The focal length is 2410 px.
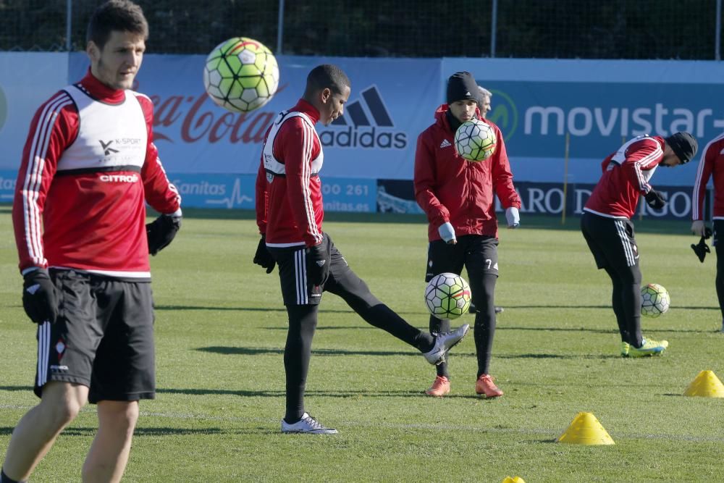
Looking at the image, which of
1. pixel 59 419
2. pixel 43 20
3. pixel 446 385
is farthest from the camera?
pixel 43 20

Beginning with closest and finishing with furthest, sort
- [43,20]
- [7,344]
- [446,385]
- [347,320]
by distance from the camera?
[446,385] < [7,344] < [347,320] < [43,20]

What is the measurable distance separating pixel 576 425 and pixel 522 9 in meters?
49.0

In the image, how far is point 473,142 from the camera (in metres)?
14.8

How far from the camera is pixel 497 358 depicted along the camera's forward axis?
1845 cm

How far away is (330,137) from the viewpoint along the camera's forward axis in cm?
5800

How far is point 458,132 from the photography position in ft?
49.2

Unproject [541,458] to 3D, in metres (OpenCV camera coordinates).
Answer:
(0.86, 1.04, 11.59)

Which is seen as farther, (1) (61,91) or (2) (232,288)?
(2) (232,288)

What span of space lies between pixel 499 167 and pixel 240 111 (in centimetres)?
363

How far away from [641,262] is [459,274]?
1937 centimetres

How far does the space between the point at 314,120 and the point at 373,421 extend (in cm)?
185

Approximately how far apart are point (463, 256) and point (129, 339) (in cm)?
687

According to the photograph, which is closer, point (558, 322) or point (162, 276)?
point (558, 322)

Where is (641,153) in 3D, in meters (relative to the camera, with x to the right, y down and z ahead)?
(2.10, -0.66, 18.16)

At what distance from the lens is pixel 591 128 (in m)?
55.5

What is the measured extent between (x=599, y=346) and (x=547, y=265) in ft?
48.7

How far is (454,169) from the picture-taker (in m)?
15.5

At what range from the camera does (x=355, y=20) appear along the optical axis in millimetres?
64375

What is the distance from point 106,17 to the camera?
870cm

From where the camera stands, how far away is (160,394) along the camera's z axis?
48.9 ft

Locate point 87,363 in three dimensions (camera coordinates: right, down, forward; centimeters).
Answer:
(-97, 44, 859)

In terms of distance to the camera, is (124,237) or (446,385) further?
(446,385)
